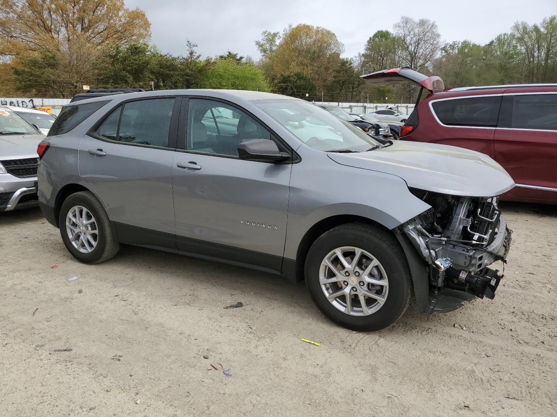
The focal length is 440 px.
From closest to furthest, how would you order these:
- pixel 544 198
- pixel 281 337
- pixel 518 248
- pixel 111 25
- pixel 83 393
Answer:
1. pixel 83 393
2. pixel 281 337
3. pixel 518 248
4. pixel 544 198
5. pixel 111 25

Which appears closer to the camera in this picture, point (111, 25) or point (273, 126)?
point (273, 126)

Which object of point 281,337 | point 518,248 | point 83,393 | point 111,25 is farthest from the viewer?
point 111,25

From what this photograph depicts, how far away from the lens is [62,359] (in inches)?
115

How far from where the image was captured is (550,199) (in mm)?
6027

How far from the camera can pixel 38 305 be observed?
146 inches

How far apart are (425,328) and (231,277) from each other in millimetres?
1879

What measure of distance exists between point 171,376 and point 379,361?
1.34 meters

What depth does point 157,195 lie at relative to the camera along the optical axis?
400 cm

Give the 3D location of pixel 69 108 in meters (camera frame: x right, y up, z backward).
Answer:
(-2.32, 1.11, -4.93)

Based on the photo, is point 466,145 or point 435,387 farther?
point 466,145

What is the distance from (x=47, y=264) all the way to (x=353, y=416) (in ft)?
12.1

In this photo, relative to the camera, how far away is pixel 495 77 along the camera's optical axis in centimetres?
6544

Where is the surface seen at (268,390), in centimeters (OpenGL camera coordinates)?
(-6, -108, -263)

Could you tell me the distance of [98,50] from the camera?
1555 inches

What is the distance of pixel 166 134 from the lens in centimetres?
404

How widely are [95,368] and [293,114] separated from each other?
2.50m

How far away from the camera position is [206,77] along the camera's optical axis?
43844mm

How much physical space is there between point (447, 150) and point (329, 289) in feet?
5.65

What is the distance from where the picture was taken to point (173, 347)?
3.09 metres

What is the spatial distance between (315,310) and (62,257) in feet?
9.85

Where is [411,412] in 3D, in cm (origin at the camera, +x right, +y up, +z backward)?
(73, -112, -244)

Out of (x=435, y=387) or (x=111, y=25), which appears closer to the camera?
(x=435, y=387)
